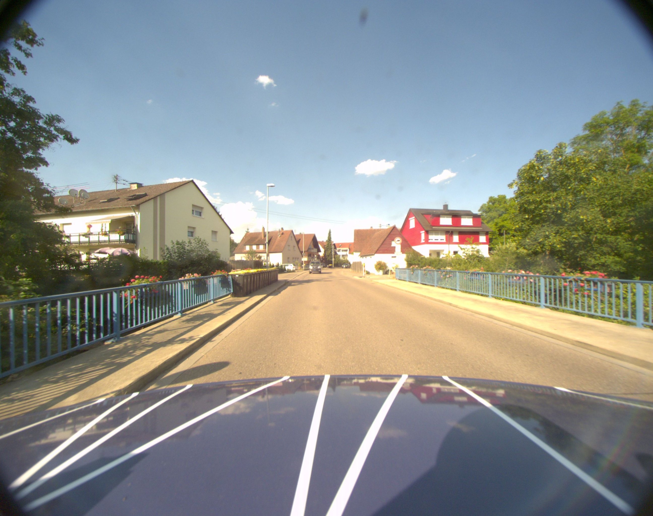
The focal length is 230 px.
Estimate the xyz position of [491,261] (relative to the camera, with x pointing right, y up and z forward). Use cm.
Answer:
(1354, -8, 1899)

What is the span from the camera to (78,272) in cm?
1467

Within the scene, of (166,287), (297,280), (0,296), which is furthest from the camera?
(297,280)

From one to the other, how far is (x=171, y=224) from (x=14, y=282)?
51.0ft

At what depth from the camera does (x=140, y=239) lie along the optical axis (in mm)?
20892

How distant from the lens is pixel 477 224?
35.7 m

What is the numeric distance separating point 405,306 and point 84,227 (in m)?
30.8

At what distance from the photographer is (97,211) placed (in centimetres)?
2206

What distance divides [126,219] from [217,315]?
22725 mm

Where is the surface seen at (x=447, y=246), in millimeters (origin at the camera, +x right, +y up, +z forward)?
(18136, 2149, 34650)

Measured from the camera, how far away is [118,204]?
869 inches

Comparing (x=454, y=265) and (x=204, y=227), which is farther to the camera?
(x=204, y=227)

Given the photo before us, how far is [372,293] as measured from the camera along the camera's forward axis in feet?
39.4

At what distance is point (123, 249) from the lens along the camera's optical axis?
66.7 ft

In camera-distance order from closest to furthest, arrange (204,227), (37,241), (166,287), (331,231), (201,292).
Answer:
(166,287)
(201,292)
(37,241)
(204,227)
(331,231)

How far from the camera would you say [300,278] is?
2502 cm

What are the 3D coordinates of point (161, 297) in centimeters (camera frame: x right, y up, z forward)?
(-410, -90, 565)

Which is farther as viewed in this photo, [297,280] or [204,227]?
[204,227]

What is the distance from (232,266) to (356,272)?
22.6m

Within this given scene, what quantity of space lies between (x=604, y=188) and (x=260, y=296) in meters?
19.2

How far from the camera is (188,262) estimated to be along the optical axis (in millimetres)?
17306

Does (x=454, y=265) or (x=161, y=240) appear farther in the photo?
(x=161, y=240)

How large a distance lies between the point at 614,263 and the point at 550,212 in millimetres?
5854
